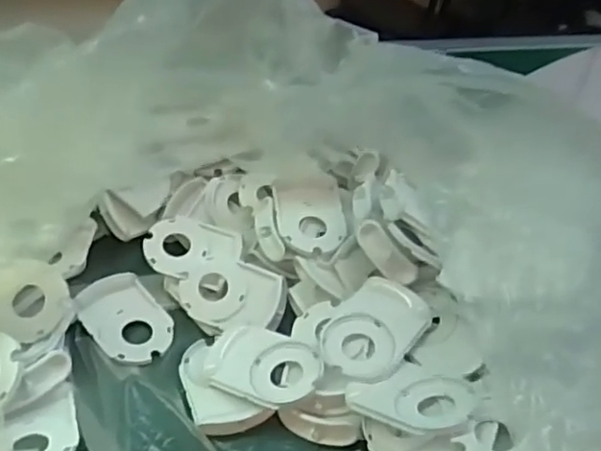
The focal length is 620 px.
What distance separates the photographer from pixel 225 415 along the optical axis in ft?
1.380

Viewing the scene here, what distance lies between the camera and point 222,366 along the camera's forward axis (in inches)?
17.34

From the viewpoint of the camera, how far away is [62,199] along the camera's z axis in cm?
46.3

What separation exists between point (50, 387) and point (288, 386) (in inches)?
6.29

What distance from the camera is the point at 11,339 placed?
1.316 feet

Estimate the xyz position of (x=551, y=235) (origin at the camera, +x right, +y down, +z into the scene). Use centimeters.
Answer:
(16.6, 0.7, 40.9)

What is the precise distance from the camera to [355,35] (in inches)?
21.32

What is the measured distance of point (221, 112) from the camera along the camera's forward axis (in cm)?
59.4

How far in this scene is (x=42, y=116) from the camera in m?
0.440

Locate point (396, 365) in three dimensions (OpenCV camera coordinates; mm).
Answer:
(66, 96, 425)

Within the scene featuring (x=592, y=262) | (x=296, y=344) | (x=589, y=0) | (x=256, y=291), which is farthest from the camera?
(x=589, y=0)

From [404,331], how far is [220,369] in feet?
0.439

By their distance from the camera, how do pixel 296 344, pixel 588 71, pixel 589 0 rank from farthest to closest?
pixel 589 0 > pixel 588 71 > pixel 296 344

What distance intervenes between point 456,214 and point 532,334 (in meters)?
0.104

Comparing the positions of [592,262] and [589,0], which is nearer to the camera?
[592,262]

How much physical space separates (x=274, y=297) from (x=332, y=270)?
0.052 m

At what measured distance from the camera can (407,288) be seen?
0.466 metres

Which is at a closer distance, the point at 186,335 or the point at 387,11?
the point at 186,335

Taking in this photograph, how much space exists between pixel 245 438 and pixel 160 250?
0.171 m

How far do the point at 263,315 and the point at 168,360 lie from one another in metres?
0.079

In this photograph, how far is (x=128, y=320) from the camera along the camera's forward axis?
48.6cm

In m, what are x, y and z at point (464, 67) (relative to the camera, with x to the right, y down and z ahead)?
(0.113, -0.109, 0.428)

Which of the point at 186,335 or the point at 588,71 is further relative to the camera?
the point at 588,71
